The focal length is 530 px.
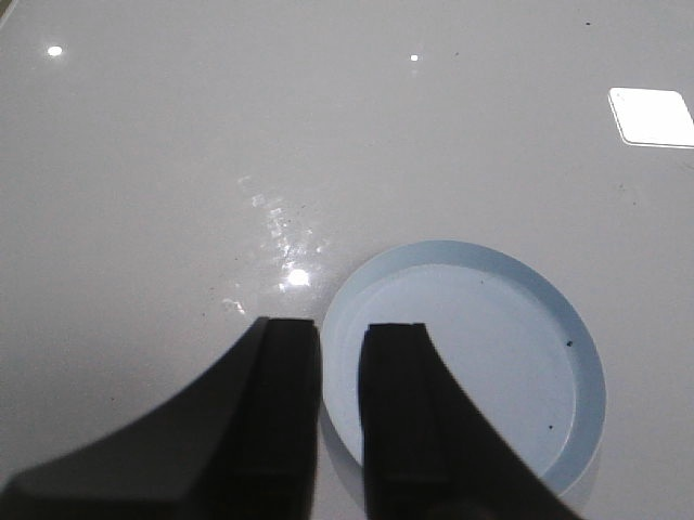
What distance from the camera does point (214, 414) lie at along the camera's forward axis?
79 mm

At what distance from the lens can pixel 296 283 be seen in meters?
0.39

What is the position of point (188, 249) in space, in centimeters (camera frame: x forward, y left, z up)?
(40.2, 12.1, -1.0)

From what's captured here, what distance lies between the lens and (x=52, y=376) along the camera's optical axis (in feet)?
1.13

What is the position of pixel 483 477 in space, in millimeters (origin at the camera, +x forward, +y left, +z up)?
(70, -18, -32)

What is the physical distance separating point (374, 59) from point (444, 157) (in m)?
0.14

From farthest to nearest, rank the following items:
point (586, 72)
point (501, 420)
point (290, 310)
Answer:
point (586, 72) → point (290, 310) → point (501, 420)

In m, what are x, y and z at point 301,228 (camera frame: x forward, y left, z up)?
(0.419, 0.036, 0.006)

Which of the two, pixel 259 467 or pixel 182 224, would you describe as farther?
pixel 182 224

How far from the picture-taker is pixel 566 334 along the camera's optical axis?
1.233 feet

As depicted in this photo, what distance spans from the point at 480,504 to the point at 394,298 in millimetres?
324

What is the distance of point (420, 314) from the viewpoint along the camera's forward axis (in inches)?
15.05

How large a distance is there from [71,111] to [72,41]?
0.10 metres

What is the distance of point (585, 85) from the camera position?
1.761 ft

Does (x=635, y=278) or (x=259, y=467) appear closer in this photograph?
(x=259, y=467)

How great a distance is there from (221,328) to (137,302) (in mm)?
64

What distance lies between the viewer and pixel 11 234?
1.320 ft

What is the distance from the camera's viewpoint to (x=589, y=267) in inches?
16.32

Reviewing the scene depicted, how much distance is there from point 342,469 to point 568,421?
0.15 meters

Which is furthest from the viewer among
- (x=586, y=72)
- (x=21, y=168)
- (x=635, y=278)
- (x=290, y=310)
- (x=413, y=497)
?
(x=586, y=72)

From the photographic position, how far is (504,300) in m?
0.39

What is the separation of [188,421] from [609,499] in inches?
13.02
